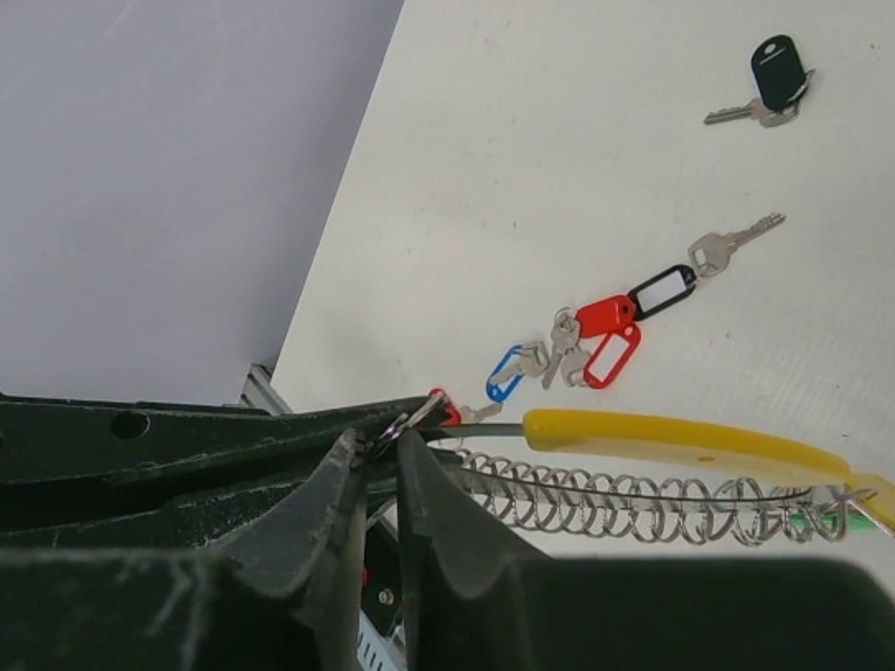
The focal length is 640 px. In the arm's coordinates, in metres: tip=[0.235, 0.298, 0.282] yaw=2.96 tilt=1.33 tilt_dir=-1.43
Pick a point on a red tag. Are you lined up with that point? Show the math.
Red tag: at (604, 317)
Spot straight below the gripper: (823, 500)
Offset right in the image: about -0.103 m
Offset up in the image: about 0.123 m
Image right, in the arm's axes = (cos(yaw), sin(yaw)) = (cos(2.96), sin(2.96)) = (-0.984, 0.181)
Image up, in the arm's axes = (-sin(yaw), cos(yaw)) = (-0.181, -0.984)
Move = offset right * image right + offset up * image up = -0.103 * (-0.984, 0.181) + 0.123 * (-0.181, -0.984) = (0.079, -0.140) m
New position = tip + move = (0.235, 0.298) + (0.079, -0.140) = (0.314, 0.158) m
Distance to move = sqrt(0.079^2 + (-0.140)^2) = 0.161 m
Lined up (within 0.02 m)? 0.161 >= 0.02, so no
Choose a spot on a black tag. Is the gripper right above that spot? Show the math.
Black tag: at (778, 73)
Spot straight below the gripper: (823, 500)
Offset right in the image: about 0.021 m (measured parallel to the ground, though from here the point appears left of the landing spot)
Offset up in the image: about 0.231 m
Image right, in the arm's axes = (cos(yaw), sin(yaw)) = (cos(2.96), sin(2.96)) = (-0.984, 0.181)
Image up, in the arm's axes = (-sin(yaw), cos(yaw)) = (-0.181, -0.984)
Move = offset right * image right + offset up * image up = 0.021 * (-0.984, 0.181) + 0.231 * (-0.181, -0.984) = (-0.062, -0.224) m
New position = tip + move = (0.235, 0.298) + (-0.062, -0.224) = (0.173, 0.074) m
Distance to move = sqrt((-0.062)^2 + (-0.224)^2) = 0.232 m
Lined up (within 0.02 m)? 0.232 >= 0.02, so no
